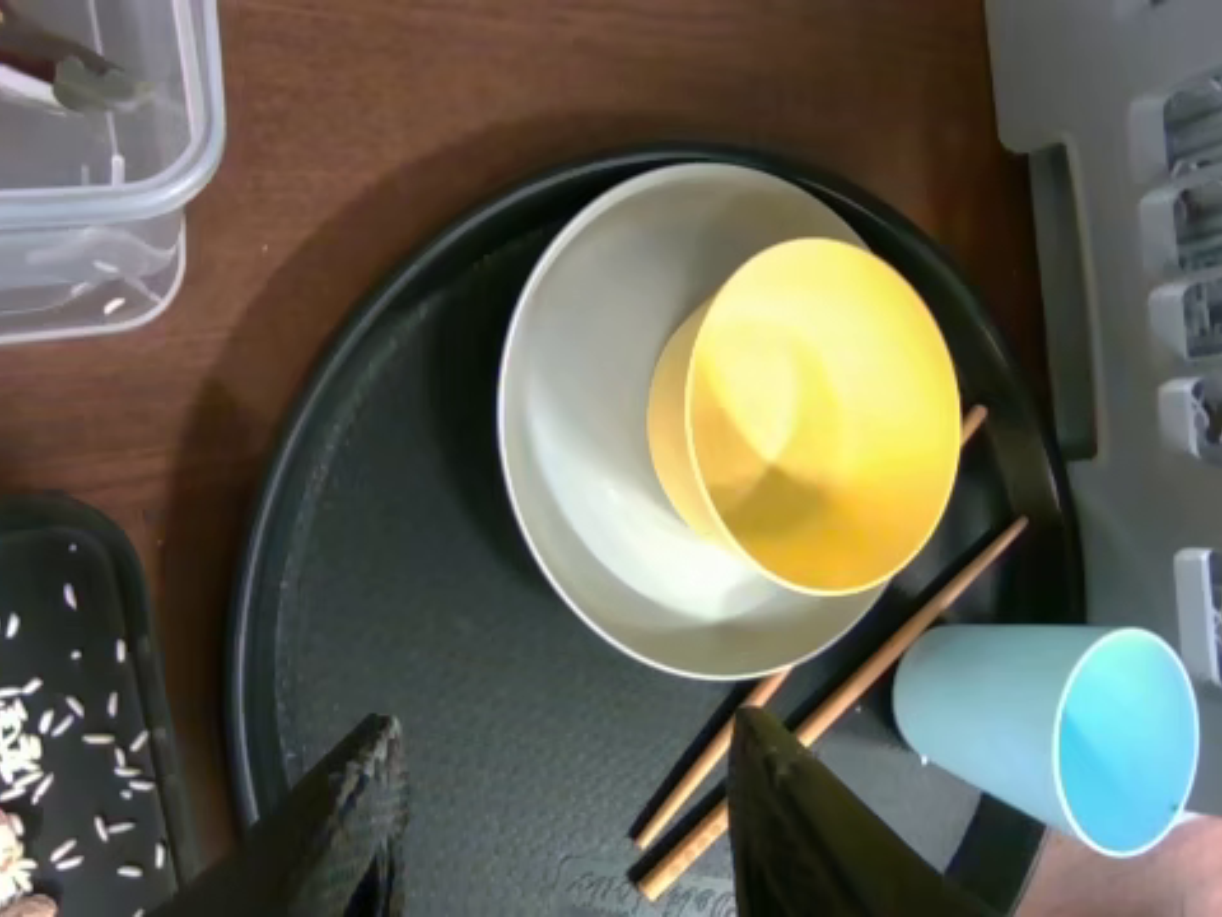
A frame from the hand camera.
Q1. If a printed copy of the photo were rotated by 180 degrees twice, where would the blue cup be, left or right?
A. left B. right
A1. B

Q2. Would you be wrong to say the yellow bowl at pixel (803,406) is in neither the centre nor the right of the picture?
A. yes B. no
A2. A

